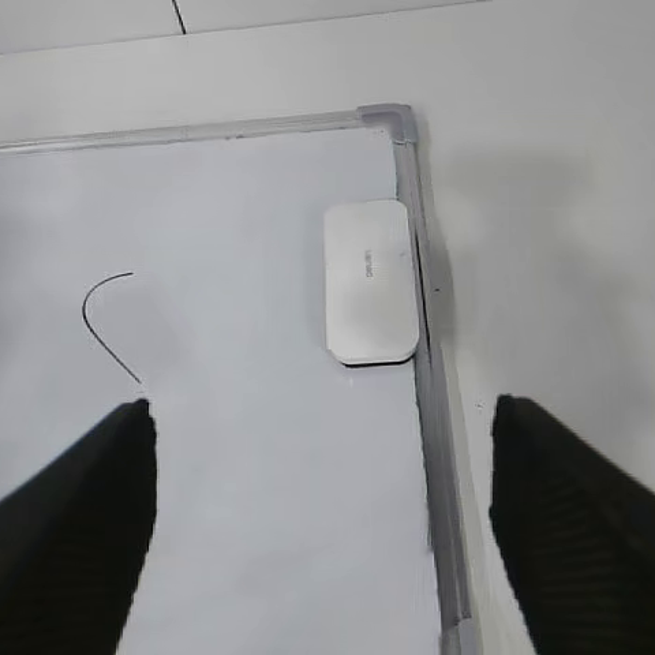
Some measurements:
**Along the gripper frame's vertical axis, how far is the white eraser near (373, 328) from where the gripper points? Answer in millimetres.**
down 124 millimetres

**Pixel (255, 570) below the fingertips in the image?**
yes

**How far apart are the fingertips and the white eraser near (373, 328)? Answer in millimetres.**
320 millimetres

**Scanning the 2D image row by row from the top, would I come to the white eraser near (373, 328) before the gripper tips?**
yes

